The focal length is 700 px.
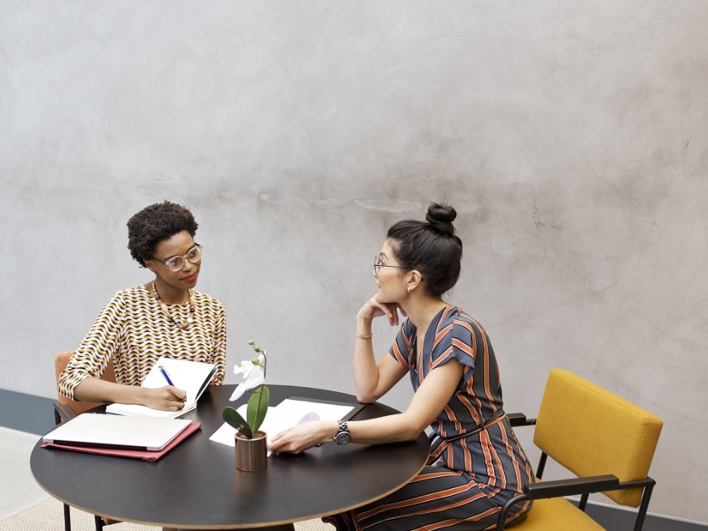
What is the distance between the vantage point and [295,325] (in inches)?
149

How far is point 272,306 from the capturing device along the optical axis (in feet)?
12.6

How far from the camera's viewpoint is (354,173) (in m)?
3.56

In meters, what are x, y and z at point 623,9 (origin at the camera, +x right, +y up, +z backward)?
(1.14, 1.09, -3.04)

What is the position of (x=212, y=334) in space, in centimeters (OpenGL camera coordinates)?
(-55, -26, -267)

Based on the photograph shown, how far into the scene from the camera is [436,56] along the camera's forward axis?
11.0 ft

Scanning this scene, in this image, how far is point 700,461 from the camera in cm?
313

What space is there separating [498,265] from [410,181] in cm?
59

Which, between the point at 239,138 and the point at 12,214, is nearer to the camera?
the point at 239,138

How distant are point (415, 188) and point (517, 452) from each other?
1.59 meters

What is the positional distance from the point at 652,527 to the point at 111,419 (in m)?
2.46

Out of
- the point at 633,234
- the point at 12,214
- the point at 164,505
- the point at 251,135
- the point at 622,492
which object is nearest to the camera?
the point at 164,505

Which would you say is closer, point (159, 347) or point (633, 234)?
point (159, 347)

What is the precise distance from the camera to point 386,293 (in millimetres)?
2245

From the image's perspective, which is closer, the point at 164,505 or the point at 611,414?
the point at 164,505

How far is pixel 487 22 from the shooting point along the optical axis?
10.7 ft

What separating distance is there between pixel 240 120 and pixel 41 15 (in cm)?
157

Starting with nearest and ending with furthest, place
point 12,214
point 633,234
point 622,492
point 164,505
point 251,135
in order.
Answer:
point 164,505
point 622,492
point 633,234
point 251,135
point 12,214

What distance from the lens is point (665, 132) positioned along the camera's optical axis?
304 cm

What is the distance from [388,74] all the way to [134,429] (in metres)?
2.19

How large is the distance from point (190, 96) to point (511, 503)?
2864mm

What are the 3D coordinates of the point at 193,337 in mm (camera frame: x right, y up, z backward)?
(-599, -268, -2599)

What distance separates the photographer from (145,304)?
2.54 m
